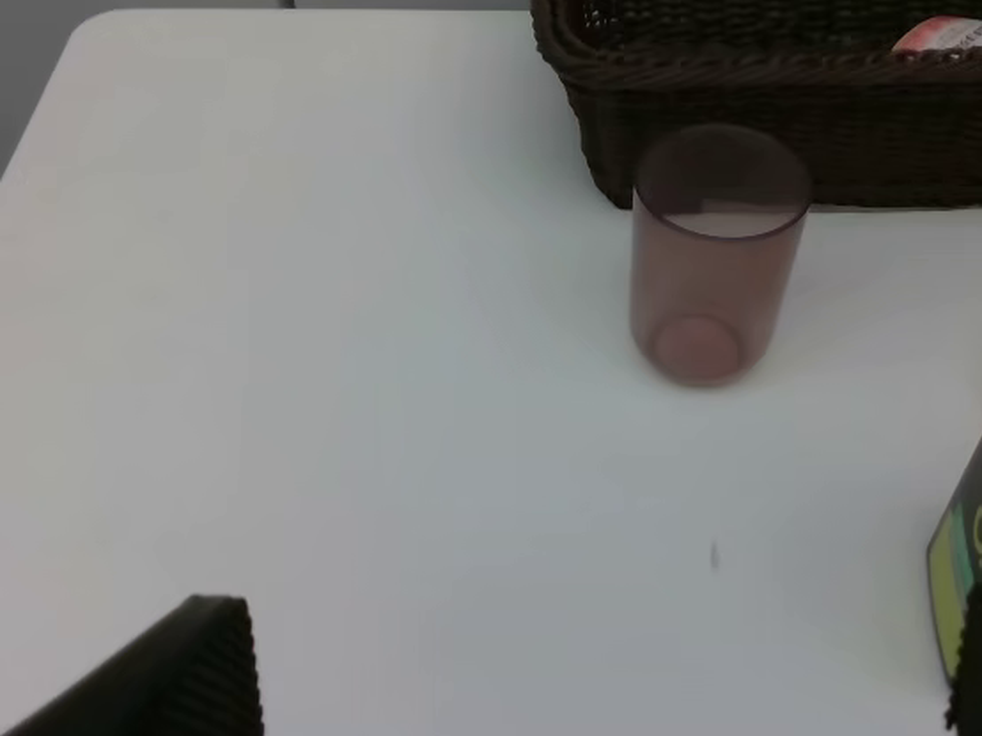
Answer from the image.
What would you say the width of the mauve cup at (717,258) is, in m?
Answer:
0.062m
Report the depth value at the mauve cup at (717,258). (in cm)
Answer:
39.9cm
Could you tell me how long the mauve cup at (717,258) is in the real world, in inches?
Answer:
4.3in
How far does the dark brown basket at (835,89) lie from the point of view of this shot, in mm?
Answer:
467mm
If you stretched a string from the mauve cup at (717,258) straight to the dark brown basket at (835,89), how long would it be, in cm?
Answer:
12.0cm
